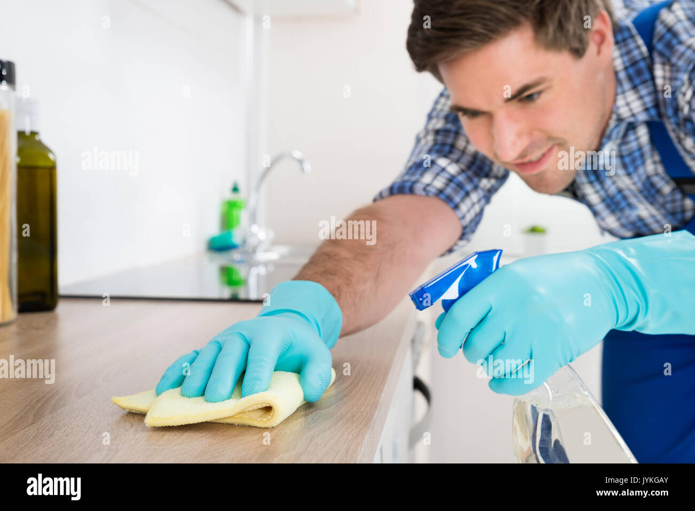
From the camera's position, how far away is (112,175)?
144cm

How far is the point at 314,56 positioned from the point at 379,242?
1.40 metres

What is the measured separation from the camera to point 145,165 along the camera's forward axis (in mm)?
1609

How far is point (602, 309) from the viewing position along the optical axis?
2.38 ft

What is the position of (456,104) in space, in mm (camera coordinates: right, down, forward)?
(196, -272, 1124)

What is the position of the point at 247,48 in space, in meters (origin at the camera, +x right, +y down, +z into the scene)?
(-0.37, -0.76, 2.31)

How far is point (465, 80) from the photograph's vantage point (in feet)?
3.56

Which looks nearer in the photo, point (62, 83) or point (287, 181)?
point (62, 83)

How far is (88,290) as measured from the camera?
122cm

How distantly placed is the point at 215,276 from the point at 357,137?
3.16 ft

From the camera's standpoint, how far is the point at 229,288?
4.30 ft

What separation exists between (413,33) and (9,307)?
0.81 m

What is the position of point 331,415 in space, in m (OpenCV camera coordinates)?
(-0.01, 0.15, 0.57)

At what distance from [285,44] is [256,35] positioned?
5.1 inches

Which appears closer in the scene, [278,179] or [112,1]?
[112,1]

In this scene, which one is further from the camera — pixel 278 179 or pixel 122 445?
pixel 278 179

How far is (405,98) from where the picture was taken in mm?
2215

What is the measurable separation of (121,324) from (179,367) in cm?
38

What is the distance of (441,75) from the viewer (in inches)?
46.8

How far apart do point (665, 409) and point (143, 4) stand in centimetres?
149

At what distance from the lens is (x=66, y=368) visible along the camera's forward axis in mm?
711
